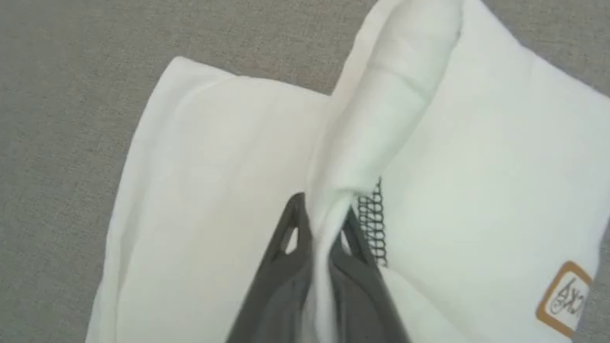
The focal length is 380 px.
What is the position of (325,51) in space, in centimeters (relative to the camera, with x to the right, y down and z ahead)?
(1.2, -7.2, 23.0)

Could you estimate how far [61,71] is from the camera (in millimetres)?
279

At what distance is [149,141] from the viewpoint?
0.691 feet

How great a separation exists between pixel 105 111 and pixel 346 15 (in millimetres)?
169

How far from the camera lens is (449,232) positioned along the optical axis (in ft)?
0.481

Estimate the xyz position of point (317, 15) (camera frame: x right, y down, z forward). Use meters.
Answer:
(0.008, -0.099, 0.243)

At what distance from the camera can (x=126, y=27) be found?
28.0 centimetres

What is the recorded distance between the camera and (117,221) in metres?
0.199

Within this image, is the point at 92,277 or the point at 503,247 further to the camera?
the point at 92,277

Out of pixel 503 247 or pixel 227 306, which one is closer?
pixel 503 247

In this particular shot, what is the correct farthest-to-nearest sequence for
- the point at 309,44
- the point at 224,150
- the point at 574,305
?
the point at 309,44
the point at 224,150
the point at 574,305

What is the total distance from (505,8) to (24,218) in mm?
317

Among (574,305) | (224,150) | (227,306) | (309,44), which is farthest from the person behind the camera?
(309,44)

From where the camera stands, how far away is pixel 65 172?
0.787ft

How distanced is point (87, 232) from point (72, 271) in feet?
0.075

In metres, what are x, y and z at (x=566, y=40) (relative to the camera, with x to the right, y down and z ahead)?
(0.140, -0.070, 0.202)

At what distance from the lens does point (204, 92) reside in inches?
8.43

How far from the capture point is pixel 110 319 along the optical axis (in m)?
0.184

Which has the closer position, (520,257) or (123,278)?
(520,257)

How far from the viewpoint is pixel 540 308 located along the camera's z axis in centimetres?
13.9

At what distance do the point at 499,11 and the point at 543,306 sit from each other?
0.537ft

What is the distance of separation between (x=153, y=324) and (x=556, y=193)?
0.182 meters

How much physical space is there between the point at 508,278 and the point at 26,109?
317mm
